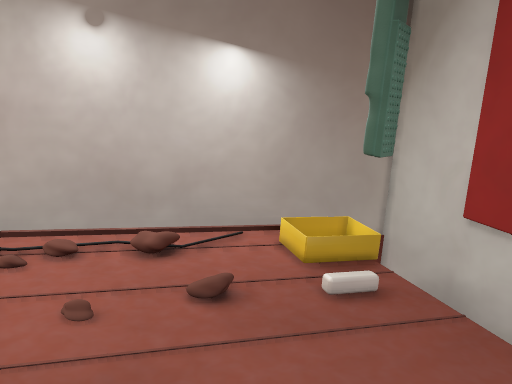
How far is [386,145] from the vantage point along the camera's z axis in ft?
0.798

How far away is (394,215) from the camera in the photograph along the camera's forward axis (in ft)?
7.233

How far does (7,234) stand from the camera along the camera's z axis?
1478 mm

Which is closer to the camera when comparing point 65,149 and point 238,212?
point 65,149

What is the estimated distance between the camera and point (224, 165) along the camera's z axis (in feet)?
6.384

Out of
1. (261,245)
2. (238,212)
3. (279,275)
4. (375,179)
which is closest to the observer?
(279,275)

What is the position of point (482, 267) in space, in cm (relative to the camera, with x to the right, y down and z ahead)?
(85.6, 28.5, 169.9)

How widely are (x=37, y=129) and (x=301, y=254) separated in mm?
1082

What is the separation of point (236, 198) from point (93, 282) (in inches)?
35.67

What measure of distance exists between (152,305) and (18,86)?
41.46 inches

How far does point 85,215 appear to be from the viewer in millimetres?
1802

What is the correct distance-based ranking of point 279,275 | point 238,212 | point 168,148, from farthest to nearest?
point 238,212 → point 168,148 → point 279,275

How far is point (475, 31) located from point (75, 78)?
5.043 feet

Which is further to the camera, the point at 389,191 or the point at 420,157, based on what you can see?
the point at 389,191

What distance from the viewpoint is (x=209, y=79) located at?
72.74 inches

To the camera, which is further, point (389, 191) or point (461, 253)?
point (389, 191)

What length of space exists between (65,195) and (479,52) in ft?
5.548

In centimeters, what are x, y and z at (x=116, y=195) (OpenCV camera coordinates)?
(-56.6, 1.4, 182.5)

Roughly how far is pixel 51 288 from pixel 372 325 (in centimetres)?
79.4

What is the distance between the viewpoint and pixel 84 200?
1.788m

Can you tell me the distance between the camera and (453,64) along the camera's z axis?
72.50 inches

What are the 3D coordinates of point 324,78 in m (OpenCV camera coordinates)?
(0.307, -0.508, 2.012)

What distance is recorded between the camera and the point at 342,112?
6.813ft
